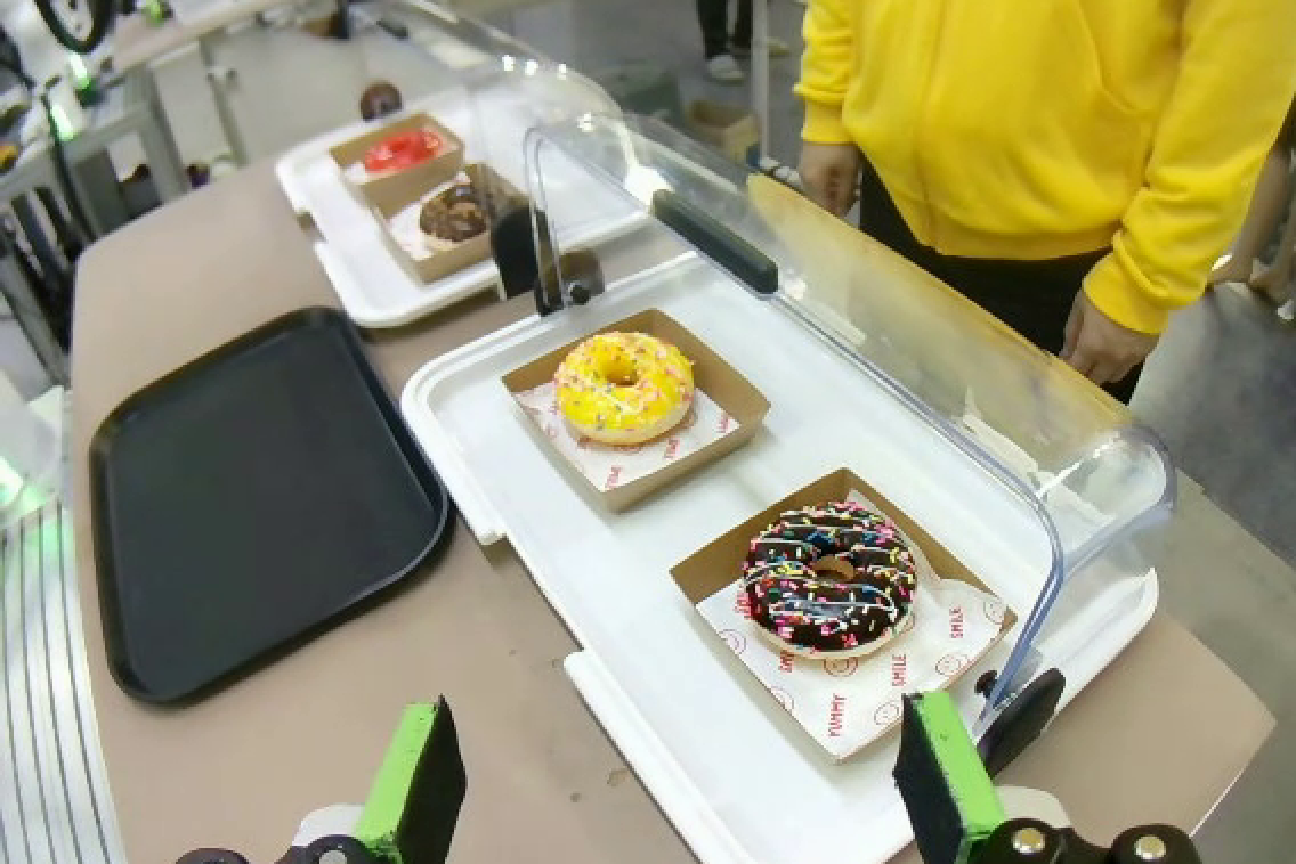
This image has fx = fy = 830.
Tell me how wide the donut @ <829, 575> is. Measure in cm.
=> 9.2 cm
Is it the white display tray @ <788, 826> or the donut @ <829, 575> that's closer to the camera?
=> the white display tray
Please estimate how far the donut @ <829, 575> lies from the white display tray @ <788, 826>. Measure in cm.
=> 14.0 cm
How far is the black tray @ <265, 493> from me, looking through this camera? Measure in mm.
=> 556 mm
